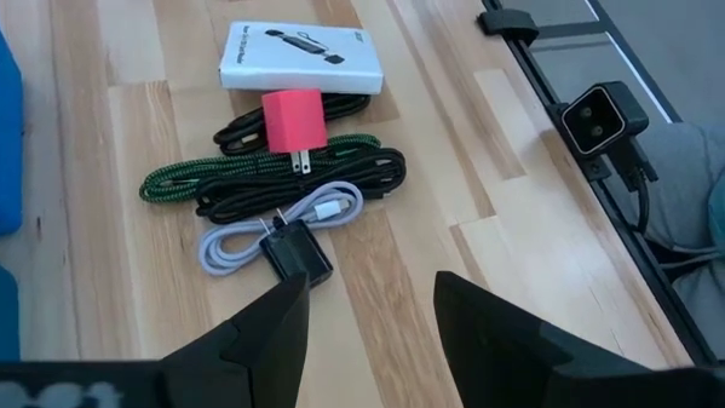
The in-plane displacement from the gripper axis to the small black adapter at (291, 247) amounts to 40 millimetres left and 41 millimetres down.
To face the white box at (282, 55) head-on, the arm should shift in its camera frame up.
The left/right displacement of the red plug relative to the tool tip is 39 millimetres left.
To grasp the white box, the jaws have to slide left.
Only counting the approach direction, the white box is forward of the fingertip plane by 218 millimetres.
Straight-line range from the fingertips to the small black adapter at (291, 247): 135 millimetres.
